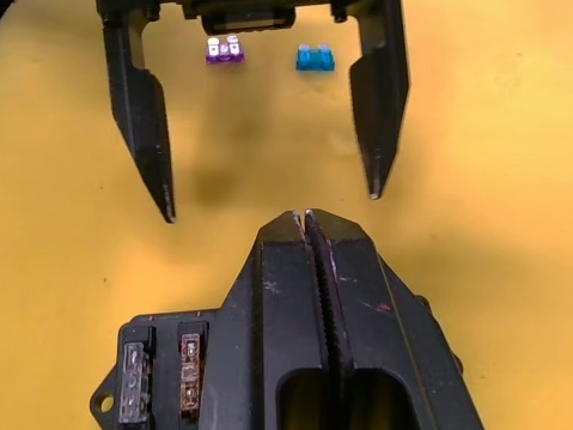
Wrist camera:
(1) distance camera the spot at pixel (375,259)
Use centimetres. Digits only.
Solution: 7.4
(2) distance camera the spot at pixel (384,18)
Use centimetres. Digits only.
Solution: 15.2
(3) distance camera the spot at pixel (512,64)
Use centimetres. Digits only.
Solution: 23.0
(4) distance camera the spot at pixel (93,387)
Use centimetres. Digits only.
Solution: 14.8
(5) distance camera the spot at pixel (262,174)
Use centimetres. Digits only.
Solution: 19.3
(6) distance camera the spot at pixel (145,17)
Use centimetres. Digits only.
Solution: 14.8
